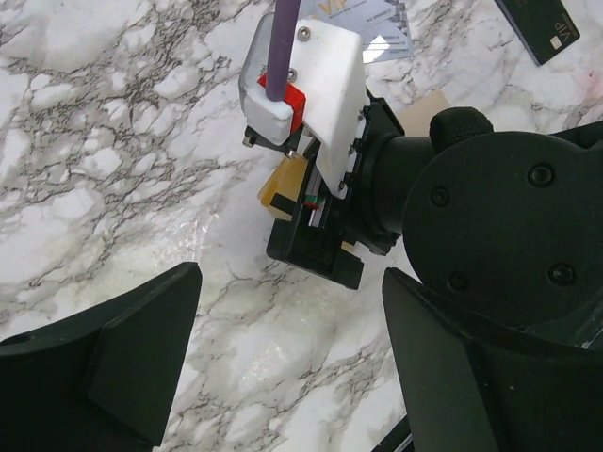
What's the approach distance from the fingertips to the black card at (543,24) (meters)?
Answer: Approx. 0.299 m.
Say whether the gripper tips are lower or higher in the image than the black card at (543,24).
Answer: The gripper tips are lower in the image.
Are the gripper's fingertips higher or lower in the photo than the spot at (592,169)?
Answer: The gripper's fingertips are lower in the photo.
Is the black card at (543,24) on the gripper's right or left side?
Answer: Right for the black card at (543,24).
